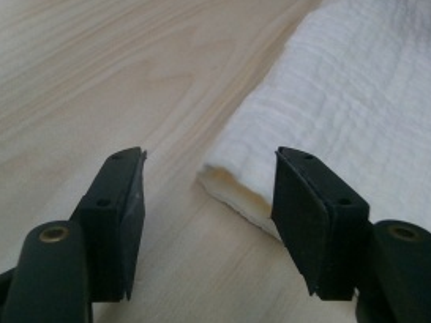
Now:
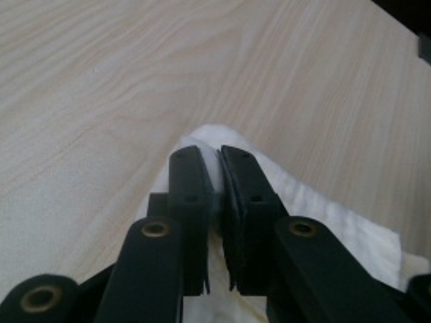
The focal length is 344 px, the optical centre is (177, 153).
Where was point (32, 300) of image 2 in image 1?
on the gripper
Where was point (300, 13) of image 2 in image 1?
out of view
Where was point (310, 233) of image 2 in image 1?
on the gripper
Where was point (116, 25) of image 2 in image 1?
out of view
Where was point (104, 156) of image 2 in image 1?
out of view
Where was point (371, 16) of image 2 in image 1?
out of view
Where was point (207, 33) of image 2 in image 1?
out of view
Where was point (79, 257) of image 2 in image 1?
[263, 40]
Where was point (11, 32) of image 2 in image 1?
out of view
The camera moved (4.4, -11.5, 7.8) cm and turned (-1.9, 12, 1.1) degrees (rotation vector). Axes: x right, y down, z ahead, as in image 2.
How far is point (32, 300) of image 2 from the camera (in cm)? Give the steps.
In image 1: it moves with the camera, so can't triangulate
Estimated depth ≈ 5.5 cm
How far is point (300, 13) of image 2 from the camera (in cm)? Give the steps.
In image 1: out of view, so can't triangulate
Estimated depth ≈ 28.3 cm
